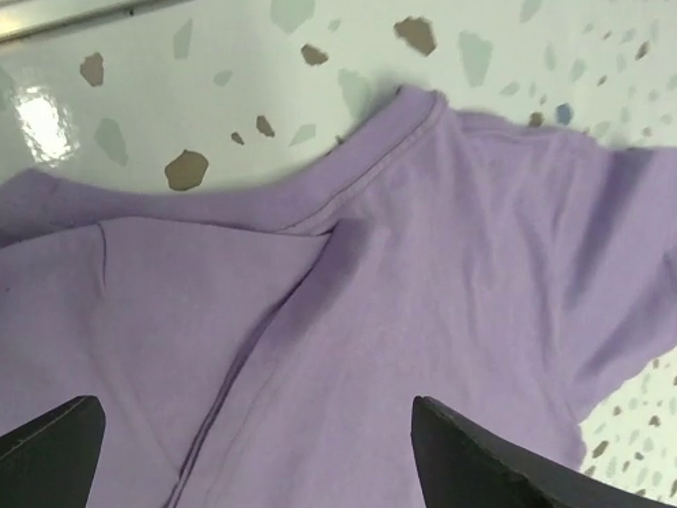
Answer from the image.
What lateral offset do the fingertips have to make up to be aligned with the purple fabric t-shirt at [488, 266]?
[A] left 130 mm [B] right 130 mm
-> B
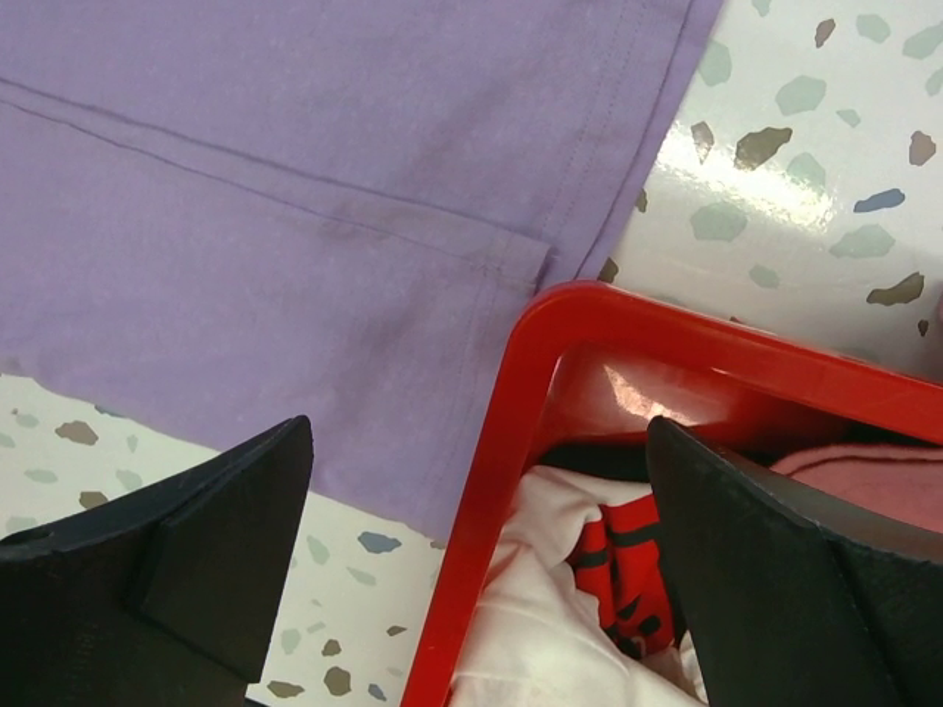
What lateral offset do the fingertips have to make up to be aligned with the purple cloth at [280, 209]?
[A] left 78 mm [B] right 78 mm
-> A
